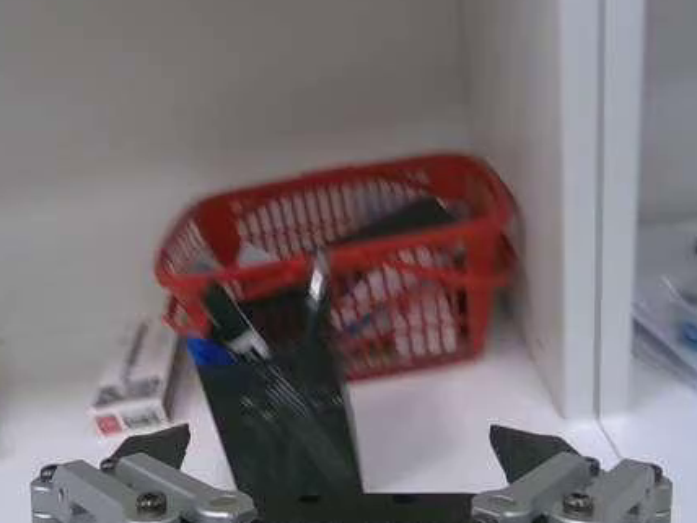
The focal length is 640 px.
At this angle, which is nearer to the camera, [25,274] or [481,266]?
[481,266]

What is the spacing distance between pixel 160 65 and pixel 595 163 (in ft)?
1.08

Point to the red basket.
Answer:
(344, 246)

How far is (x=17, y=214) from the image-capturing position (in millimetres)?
530

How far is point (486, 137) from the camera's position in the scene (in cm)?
46.4

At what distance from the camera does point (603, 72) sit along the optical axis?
0.29 m

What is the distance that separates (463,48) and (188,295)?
0.892ft

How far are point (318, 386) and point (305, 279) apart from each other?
82 mm

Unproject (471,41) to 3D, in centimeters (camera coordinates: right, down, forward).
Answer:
(8.4, -15.2, 45.4)

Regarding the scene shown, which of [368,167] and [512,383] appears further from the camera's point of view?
[368,167]

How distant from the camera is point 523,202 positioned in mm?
391

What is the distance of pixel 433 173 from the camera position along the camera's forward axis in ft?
1.71

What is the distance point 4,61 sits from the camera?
476mm

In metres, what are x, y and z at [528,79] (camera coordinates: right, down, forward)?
(0.092, -0.094, 0.338)

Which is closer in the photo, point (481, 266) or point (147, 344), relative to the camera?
point (481, 266)

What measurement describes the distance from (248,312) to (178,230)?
0.471 ft

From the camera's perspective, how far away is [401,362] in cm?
43.4

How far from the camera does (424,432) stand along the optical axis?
0.39 meters
